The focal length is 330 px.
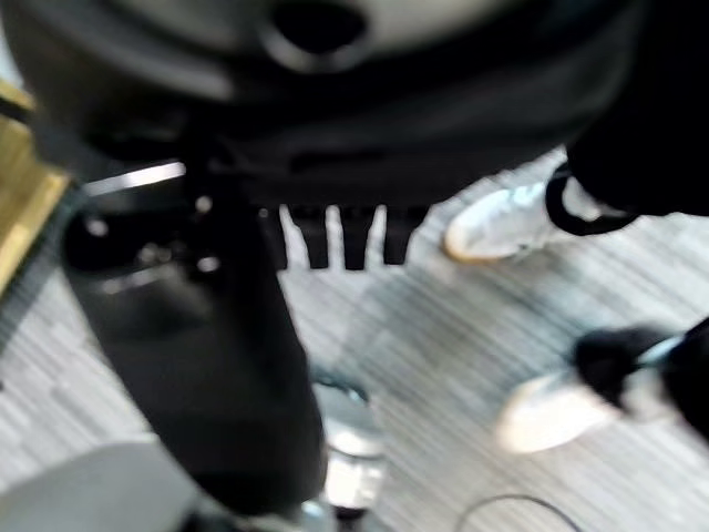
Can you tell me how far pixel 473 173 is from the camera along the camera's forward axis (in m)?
0.06

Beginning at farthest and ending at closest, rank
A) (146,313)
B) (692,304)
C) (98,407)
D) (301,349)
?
(98,407) → (692,304) → (301,349) → (146,313)

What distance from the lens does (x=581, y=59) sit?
46 mm

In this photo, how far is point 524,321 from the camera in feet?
1.70

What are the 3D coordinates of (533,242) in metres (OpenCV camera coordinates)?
(0.246, -0.045, 0.458)

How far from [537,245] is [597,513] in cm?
41.3

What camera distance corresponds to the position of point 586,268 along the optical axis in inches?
19.92

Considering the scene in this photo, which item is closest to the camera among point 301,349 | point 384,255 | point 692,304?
point 301,349

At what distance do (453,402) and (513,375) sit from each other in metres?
0.10

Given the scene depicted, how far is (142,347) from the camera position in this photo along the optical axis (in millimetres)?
60

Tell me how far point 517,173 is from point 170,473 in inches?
22.57

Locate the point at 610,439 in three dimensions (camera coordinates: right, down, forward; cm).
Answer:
(38.2, 24.5, 49.2)

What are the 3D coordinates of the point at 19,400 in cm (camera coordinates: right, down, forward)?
(-69.3, 26.1, 67.6)

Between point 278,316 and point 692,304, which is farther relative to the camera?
point 692,304

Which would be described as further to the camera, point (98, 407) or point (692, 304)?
point (98, 407)

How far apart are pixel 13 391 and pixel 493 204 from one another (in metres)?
0.99

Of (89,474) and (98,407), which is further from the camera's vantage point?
(98,407)

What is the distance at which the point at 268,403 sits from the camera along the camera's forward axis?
0.07 m

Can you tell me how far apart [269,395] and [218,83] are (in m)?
0.06

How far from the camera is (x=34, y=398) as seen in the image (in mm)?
669

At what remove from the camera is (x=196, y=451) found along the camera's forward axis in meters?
0.08

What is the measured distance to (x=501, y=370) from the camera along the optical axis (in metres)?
0.52

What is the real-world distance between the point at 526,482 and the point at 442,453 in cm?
13.0
